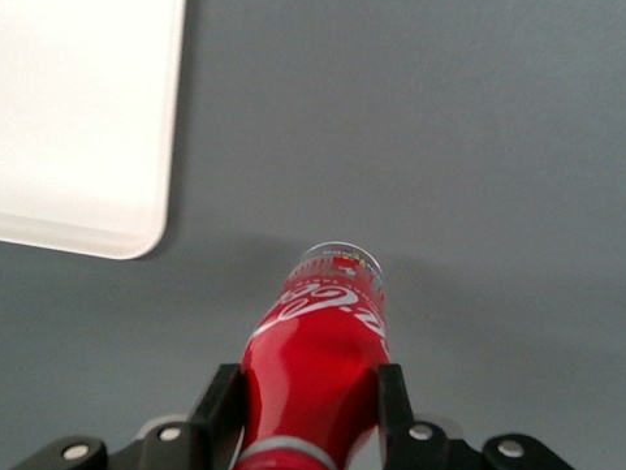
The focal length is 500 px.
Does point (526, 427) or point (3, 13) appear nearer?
point (3, 13)

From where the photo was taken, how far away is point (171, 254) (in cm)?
38.6

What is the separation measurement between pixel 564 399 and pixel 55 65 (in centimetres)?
46.4

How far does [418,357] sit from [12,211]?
0.33 metres

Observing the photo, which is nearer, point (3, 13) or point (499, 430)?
point (3, 13)

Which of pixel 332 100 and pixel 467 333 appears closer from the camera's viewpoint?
pixel 332 100

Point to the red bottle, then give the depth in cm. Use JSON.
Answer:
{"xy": [316, 367], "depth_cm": 15.1}

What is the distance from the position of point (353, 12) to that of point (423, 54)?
0.182ft

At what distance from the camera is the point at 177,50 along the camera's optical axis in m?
0.34

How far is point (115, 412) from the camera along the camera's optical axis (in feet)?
1.40

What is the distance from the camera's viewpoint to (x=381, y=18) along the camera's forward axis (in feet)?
1.09

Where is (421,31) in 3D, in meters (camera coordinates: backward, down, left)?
(-0.333, -0.138, -0.074)

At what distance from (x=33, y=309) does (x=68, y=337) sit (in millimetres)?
35

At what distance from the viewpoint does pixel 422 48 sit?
0.34 meters

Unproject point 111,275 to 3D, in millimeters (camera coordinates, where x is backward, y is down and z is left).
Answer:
(-392, 31, 155)

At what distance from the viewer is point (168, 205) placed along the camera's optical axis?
1.230 feet

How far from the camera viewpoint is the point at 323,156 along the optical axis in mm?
360

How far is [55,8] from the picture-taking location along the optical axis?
337mm
